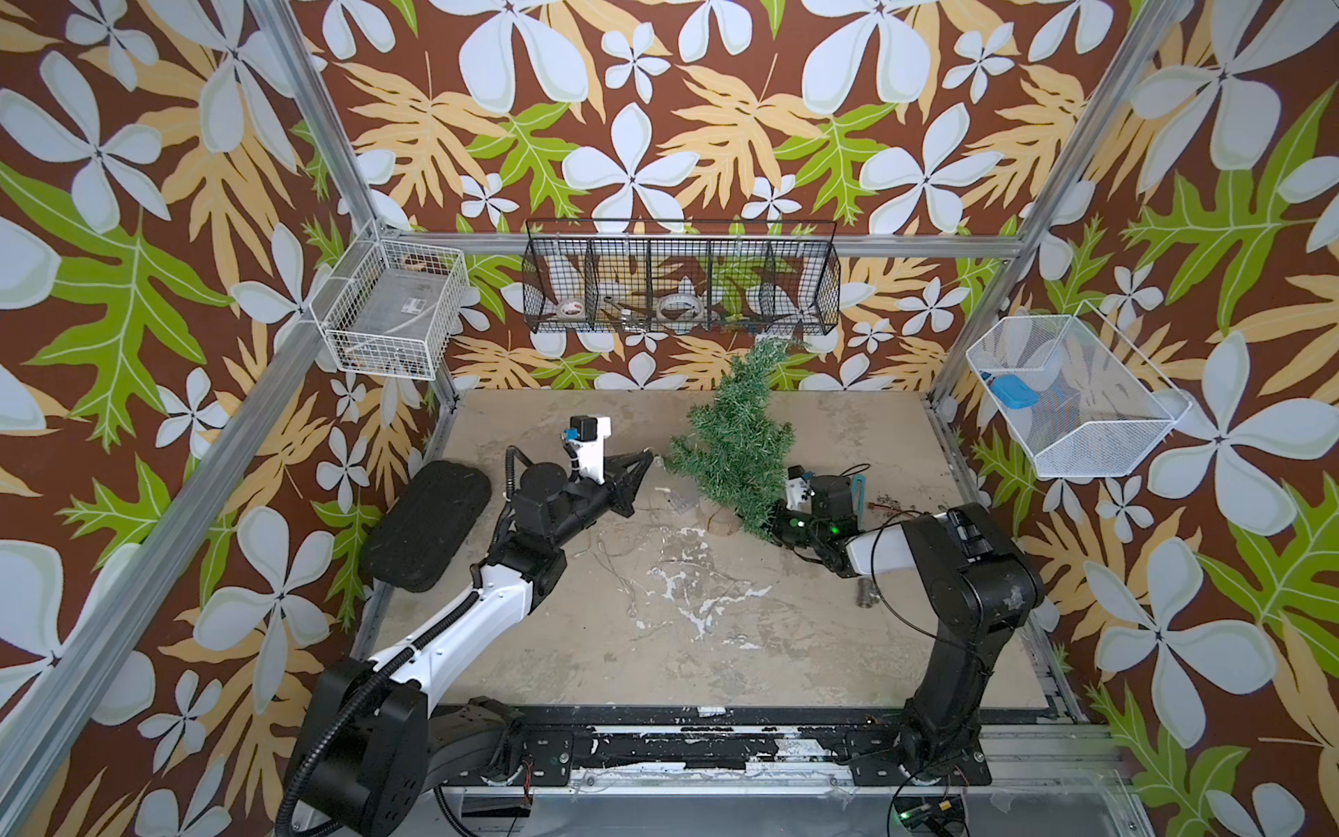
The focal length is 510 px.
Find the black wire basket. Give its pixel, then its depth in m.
(614, 277), 1.018 m
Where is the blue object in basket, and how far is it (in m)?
(1008, 387), 0.879 m
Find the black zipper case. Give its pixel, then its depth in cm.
(426, 496), 97.8 cm
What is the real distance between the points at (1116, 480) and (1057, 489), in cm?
12.2
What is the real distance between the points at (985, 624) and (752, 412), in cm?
36.3
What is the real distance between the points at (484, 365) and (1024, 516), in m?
1.186
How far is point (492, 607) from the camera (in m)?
0.540
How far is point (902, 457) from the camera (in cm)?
114.0
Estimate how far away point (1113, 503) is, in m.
0.770
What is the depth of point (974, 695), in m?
0.606
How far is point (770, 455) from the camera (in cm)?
79.0
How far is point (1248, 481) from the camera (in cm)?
58.1
